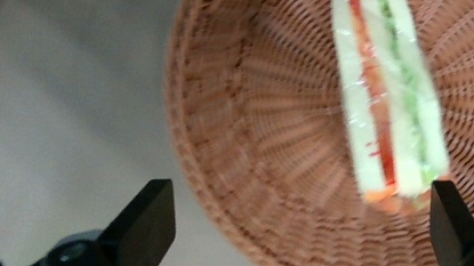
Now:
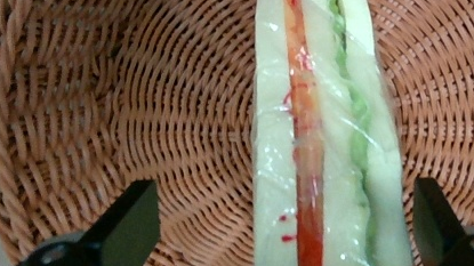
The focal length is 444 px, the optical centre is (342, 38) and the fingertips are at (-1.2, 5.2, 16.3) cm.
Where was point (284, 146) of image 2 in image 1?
[364, 105]
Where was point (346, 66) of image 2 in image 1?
[398, 51]
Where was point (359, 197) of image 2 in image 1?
[413, 128]
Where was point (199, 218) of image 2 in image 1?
[310, 172]
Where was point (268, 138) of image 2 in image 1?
[353, 101]
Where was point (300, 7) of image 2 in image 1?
[362, 15]
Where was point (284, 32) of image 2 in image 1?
[354, 34]
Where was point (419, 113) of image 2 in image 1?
[458, 78]
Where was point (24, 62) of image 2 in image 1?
[188, 77]
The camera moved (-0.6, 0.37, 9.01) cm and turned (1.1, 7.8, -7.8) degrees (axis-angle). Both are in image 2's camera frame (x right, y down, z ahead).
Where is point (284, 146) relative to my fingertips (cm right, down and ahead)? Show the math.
In image 1: (364, 105)
Lens distortion: small
Without the rotation = (364, 105) rotated by (-1.1, -7.8, 7.8) degrees = (294, 112)
Disparity in y = 112 - 146 = -34 px
Pixels from centre = 112 - 38 = 74 px
Depth = (focal length * move down - pixels from centre * move ahead) / disparity = (444 * 0.37 - 74 * 9.01) / (-34) = (164.28 - 666.74) / (-34) = -502.46 / (-34) = 14.8 cm
Right of the camera = (x - centre x) * depth / focal length = (284 - 342) * 14.8 / 444 = -1.9 cm
Down from the camera = (y - centre y) * depth / focal length = (146 - 38) * 14.8 / 444 = 3.6 cm
From the fingertips = (right, down, depth) - fingertips = (-1.9, 3.6, 14.8) - (-1.2, 5.2, 16.3) = (-0.7, -1.6, -1.5) cm
Would the fingertips close on that exact spot? no
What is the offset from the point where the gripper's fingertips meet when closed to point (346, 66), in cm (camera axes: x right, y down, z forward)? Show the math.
In image 1: (398, 51)
Lens distortion: small, but there's too little parallax to triangulate reliably
Estimated depth: about 17.0 cm
Right of the camera = (x - centre x) * depth / focal length = (346 - 342) * 17.0 / 444 = 0.2 cm
Down from the camera = (y - centre y) * depth / focal length = (66 - 38) * 17.0 / 444 = 1.1 cm
From the fingertips = (right, down, depth) - fingertips = (0.2, 1.1, 17.0) - (-1.2, 5.2, 16.3) = (1.4, -4.1, 0.7) cm
Would the fingertips close on that exact spot? no
